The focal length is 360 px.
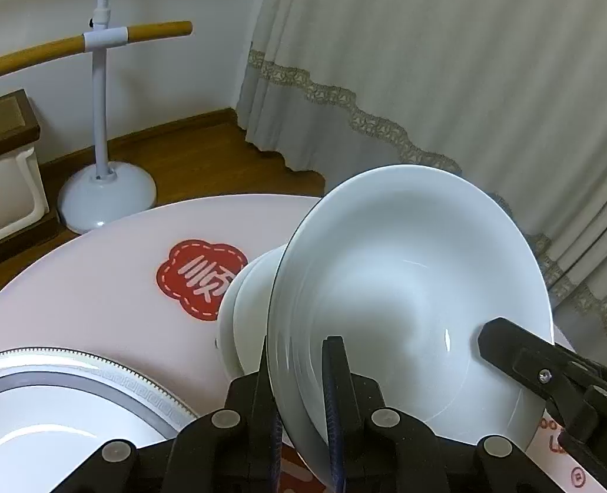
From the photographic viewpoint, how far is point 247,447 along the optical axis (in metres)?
0.073

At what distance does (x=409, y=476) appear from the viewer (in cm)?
5.7

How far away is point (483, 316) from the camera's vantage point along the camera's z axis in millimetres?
158

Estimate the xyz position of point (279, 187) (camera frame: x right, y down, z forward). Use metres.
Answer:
(-0.109, -0.265, 1.670)

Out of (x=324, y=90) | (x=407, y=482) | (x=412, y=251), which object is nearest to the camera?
(x=407, y=482)

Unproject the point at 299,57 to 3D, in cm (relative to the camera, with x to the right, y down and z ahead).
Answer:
(-1.4, -84.2, 152.4)

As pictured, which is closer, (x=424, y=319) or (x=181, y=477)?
(x=181, y=477)

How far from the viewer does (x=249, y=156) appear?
1.754 meters

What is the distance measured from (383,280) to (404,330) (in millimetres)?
26

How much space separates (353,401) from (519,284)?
112 millimetres

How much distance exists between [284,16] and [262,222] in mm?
1464

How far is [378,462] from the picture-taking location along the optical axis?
69 mm

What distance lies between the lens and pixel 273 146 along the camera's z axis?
1.819 metres

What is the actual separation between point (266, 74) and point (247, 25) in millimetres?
292

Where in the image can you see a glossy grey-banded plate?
(23,438)

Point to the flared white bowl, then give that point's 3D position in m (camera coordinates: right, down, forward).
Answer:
[412,308], at (0.048, 0.028, 0.159)

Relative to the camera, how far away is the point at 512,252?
151mm

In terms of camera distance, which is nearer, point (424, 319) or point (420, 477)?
point (420, 477)

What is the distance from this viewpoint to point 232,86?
1.867 m
